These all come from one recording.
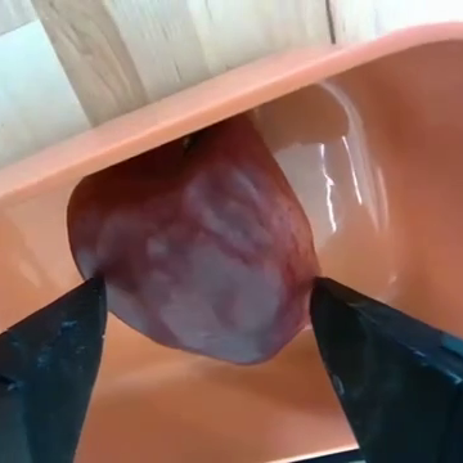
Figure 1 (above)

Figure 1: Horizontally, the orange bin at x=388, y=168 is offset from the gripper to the right.
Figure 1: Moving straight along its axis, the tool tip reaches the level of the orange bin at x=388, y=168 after 4.4 cm.
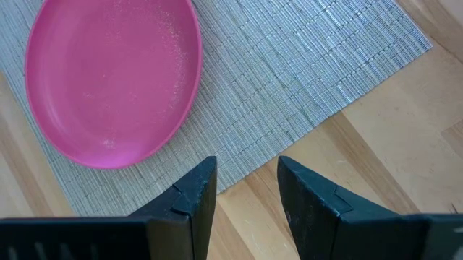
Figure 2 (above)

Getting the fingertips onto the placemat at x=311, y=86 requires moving 5.5 cm right, 2.1 cm up and 9.5 cm forward.
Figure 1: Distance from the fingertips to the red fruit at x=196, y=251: 1.7 cm.
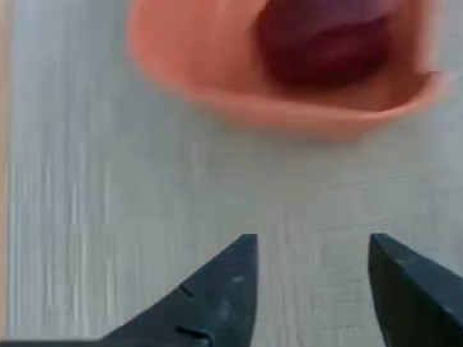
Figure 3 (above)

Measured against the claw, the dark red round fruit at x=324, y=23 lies right.
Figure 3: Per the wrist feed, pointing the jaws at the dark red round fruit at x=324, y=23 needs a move up.
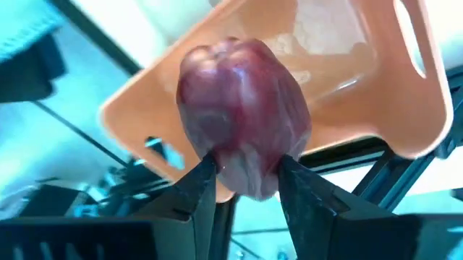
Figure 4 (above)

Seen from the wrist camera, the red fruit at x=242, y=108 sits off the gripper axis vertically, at 3.1 cm up.
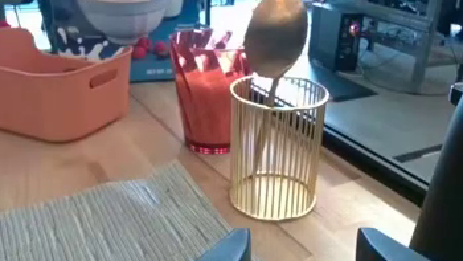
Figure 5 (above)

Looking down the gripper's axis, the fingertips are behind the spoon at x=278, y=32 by 21.3 cm.
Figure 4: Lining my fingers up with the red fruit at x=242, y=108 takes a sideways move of 0.6 cm left.
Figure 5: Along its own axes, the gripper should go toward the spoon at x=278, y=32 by 0.7 cm left and 4.6 cm up.
